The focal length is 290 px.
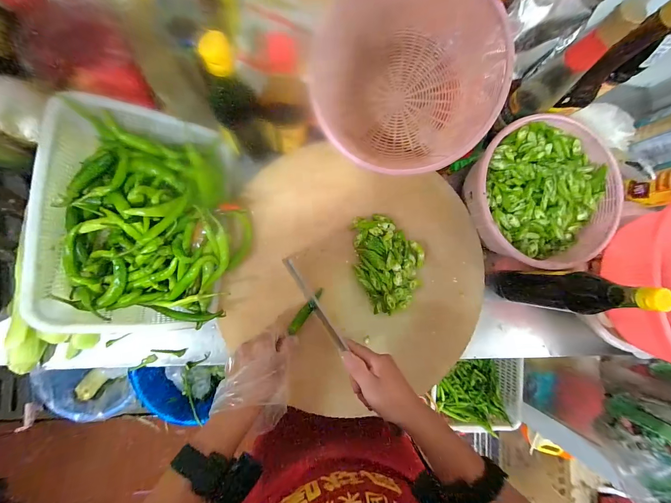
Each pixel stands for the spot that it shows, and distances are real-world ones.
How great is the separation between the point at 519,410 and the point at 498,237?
95.3 centimetres

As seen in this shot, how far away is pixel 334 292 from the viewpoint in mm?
479

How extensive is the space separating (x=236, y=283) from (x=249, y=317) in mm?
59

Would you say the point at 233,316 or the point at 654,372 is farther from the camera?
the point at 654,372

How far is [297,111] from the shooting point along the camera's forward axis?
468mm

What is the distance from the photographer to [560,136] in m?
0.477

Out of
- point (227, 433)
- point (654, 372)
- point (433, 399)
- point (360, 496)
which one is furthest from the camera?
point (433, 399)

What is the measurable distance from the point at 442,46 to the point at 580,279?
418 millimetres

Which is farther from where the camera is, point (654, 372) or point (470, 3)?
point (654, 372)

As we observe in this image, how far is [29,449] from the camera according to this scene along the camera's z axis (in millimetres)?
1104

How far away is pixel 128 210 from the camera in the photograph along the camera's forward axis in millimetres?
390

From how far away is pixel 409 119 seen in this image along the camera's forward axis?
483 millimetres

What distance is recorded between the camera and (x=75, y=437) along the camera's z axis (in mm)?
1210

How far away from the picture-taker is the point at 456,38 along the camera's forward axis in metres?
0.440

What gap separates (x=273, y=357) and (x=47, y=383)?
93.2cm

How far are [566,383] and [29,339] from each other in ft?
4.368

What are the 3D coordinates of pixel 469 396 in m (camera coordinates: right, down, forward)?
(0.498, 0.542, 1.071)

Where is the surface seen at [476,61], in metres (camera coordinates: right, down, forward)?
(0.218, -0.294, 0.446)

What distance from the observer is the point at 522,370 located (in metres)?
1.033

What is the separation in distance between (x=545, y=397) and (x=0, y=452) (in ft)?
6.430

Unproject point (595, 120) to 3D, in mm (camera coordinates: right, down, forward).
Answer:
(520, -262, 577)

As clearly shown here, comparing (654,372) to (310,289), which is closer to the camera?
(310,289)

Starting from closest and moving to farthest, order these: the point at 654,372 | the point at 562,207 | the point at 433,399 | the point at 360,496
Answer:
the point at 360,496 < the point at 562,207 < the point at 654,372 < the point at 433,399
